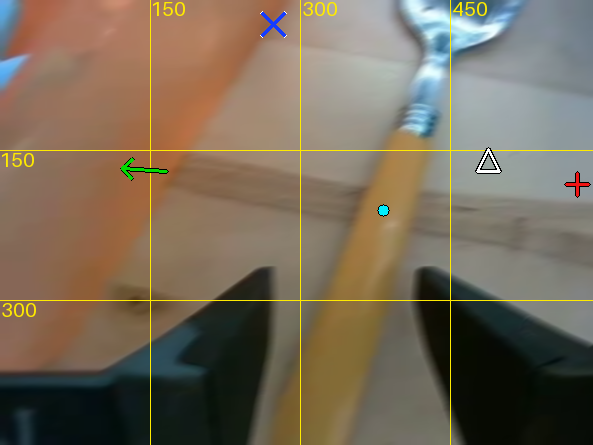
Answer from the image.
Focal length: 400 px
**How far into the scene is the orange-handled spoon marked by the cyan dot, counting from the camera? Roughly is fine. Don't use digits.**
Twelve centimetres

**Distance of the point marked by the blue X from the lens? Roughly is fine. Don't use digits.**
Fourteen centimetres

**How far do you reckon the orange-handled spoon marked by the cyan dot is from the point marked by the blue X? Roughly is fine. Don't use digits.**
Eight centimetres

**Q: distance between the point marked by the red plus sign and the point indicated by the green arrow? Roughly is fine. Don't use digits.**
Fourteen centimetres

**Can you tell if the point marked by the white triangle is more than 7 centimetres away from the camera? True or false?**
True

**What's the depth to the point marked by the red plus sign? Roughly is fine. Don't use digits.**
Twelve centimetres

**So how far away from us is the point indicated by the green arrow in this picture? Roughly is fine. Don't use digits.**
Thirteen centimetres

